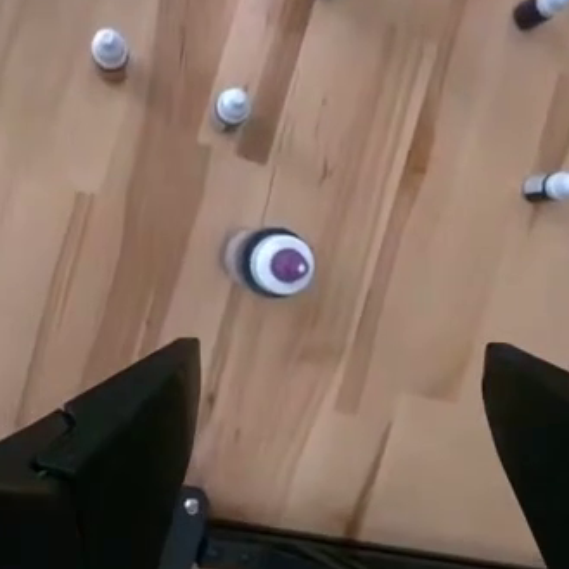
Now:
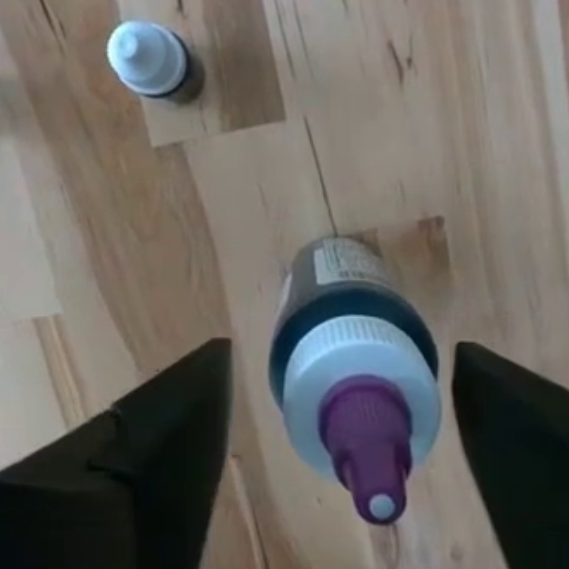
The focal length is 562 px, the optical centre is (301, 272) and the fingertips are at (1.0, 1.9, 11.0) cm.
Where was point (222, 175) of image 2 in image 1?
[222, 174]
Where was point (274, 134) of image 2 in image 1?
[256, 169]
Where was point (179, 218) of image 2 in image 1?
[189, 182]
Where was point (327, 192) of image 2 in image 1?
[266, 211]
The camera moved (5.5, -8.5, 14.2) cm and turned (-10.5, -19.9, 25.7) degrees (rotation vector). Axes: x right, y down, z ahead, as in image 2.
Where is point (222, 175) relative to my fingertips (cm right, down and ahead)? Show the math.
Same point in image 1: (222, 174)
Lens distortion: small
Without the rotation = (222, 174) rotated by (10.5, 19.9, -25.7) degrees = (353, 68)
Shift in x = 353 − 222 = 131 px
Pixels from centre = 353 − 301 = 52 px
Depth = (focal length × move right − pixels from centre × move ahead) ÷ shift = (562 × 5.5 − 52 × 14.2) ÷ 131 = (3091 − 738.4) ÷ 131 = 2352.6 ÷ 131 = 18.0 cm
Right of the camera = (x − centre x) × depth ÷ focal length = (222 − 301) × 18.0 ÷ 562 = -2.5 cm
Down from the camera = (y − centre y) × depth ÷ focal length = (175 − 272) × 18.0 ÷ 562 = -3.1 cm
Offset = (right, down, depth) − fingertips = (-2.5, -3.1, 18.0) − (1.0, 1.9, 11.0) = (-3.5, -5.0, 7.0) cm
Between the fingers? no
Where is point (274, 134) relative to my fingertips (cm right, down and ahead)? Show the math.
Same point in image 1: (256, 169)
Lens distortion: small
Without the rotation = (256, 169) rotated by (10.5, 19.9, -25.7) degrees = (383, 44)
Shift in x = 383 − 274 = 109 px
Pixels from centre = 383 − 301 = 82 px
Depth = (focal length × move right − pixels from centre × move ahead) ÷ shift = (562 × 5.5 − 82 × 14.2) ÷ 109 = (3091 − 1164.4) ÷ 109 = 1926.6 ÷ 109 = 17.7 cm
Right of the camera = (x − centre x) × depth ÷ focal length = (274 − 301) × 17.7 ÷ 562 = -0.9 cm
Down from the camera = (y − centre y) × depth ÷ focal length = (134 − 272) × 17.7 ÷ 562 = -4.3 cm
Offset = (right, down, depth) − fingertips = (-0.9, -4.3, 17.7) − (1.0, 1.9, 11.0) = (-1.9, -6.2, 6.7) cm
Between the fingers? no
